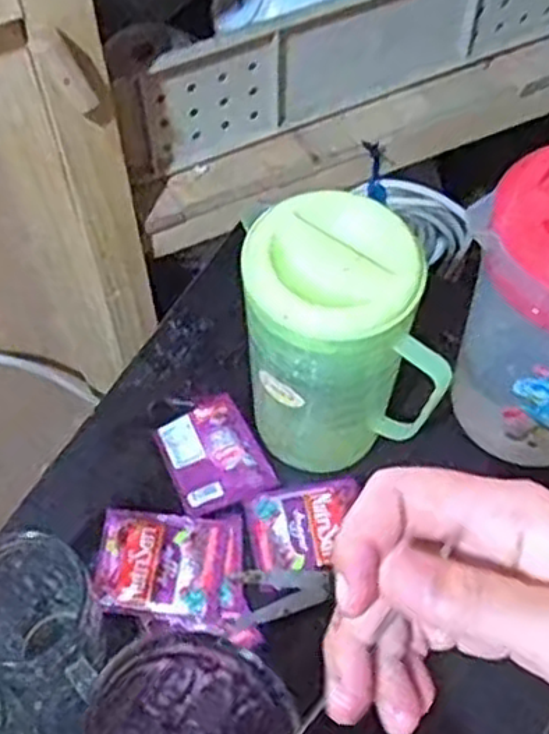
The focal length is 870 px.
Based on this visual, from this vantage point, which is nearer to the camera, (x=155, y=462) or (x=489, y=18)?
(x=155, y=462)

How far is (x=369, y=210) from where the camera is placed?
0.536m

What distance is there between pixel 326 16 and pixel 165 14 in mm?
178

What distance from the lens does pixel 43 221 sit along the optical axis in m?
0.799

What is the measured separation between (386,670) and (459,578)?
0.049 m

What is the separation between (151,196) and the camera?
854 millimetres

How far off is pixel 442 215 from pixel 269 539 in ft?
1.619

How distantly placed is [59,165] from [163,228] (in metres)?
0.134

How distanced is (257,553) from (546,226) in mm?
299

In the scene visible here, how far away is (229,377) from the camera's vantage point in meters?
0.687

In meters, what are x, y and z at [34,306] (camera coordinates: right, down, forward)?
(-0.244, -0.062, 0.878)

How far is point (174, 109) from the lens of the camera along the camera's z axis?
807mm

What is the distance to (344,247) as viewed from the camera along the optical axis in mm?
525

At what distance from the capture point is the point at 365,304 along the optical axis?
509 millimetres

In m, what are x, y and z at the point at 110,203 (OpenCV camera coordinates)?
(-0.149, -0.149, 0.784)

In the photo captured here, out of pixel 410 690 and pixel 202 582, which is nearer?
pixel 410 690

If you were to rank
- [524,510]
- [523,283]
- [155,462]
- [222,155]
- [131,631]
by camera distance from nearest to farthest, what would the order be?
[524,510], [523,283], [131,631], [155,462], [222,155]

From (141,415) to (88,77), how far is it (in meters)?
0.261

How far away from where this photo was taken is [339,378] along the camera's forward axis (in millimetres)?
544

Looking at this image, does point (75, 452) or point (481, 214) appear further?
point (75, 452)

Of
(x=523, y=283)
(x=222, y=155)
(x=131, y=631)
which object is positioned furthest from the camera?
(x=222, y=155)

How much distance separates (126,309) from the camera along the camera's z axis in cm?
88.9

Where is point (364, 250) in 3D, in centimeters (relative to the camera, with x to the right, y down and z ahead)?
(5.4, -7.1, 52.7)
